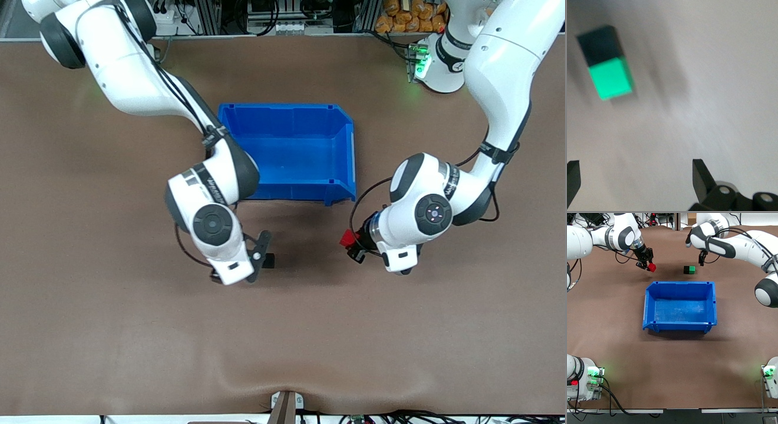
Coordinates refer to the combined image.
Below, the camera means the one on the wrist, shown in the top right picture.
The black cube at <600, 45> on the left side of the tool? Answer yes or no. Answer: yes
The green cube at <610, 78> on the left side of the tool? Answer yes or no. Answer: yes
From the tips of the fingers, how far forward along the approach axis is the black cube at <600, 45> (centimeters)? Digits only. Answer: 4.0
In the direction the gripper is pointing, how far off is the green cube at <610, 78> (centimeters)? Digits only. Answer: 4.1
